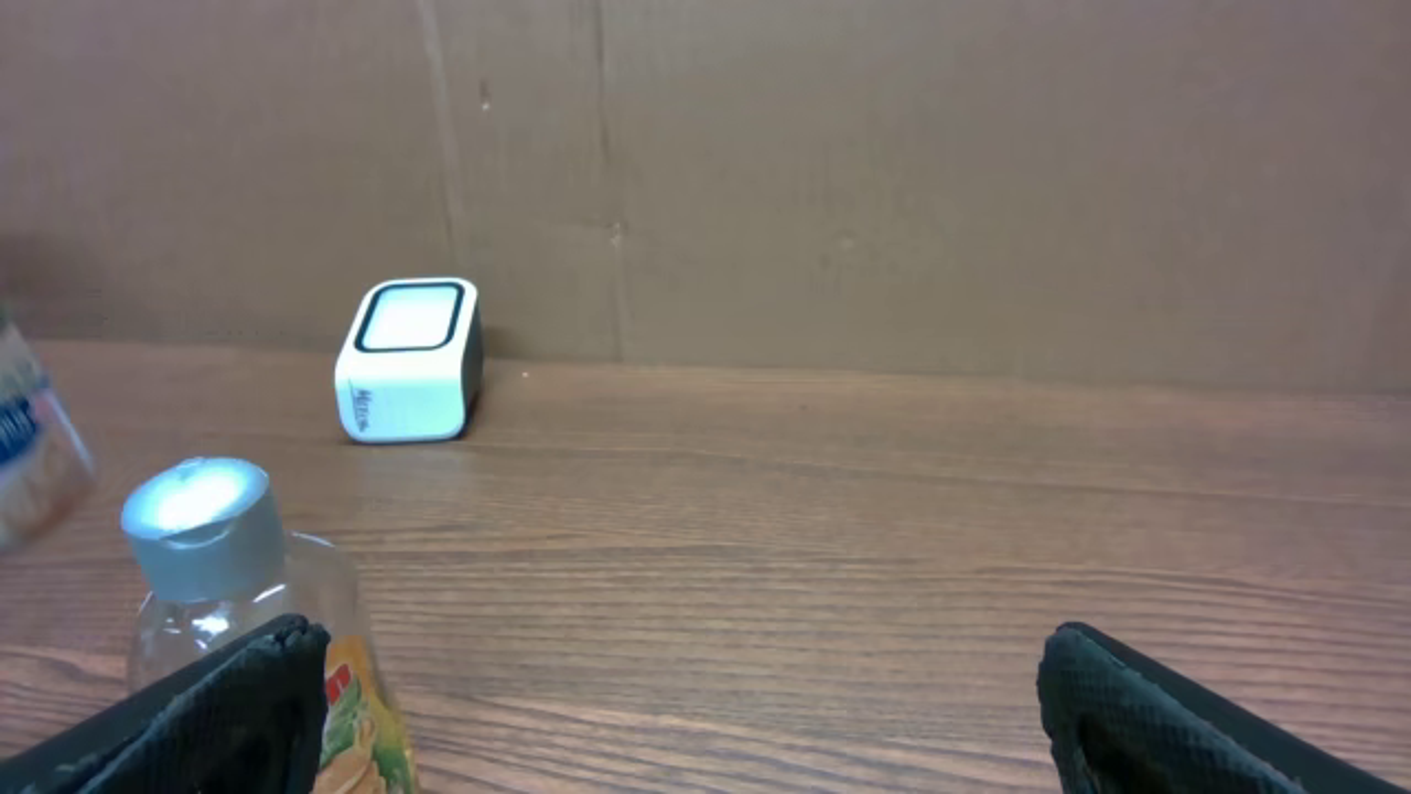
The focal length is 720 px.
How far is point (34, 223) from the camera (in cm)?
69.6
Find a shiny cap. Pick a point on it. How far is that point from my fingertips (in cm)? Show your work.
Where the fingertips would meet: at (697, 656), depth ≈ 9.5 cm
Shiny cap: at (203, 528), depth ≈ 17.4 cm
Ahead = object depth − fingertip depth = 17.4 − 9.5 = 7.9 cm
Right of the fingertips ≈ -12.1 cm
Down from the fingertips ≈ -0.2 cm
Straight-line distance = √(ahead² + right² + down²) = √(7.9² + (-12.1)² + (-0.2)²) = 14.5 cm
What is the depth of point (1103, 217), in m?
0.546
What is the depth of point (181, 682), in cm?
7.2
